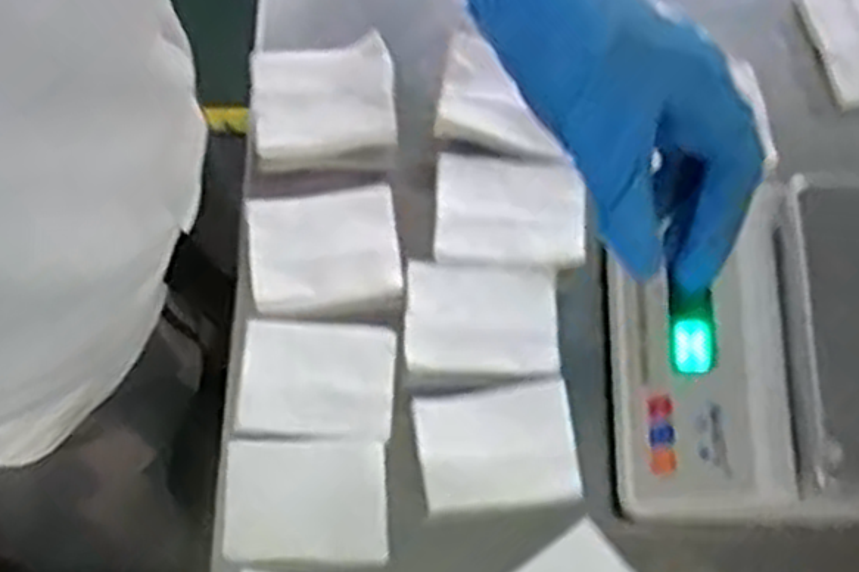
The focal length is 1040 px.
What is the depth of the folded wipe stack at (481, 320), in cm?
62.7
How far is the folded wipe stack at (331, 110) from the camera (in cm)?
66.1
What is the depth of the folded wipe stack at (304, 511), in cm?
60.1
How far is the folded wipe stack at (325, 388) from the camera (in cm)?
61.6
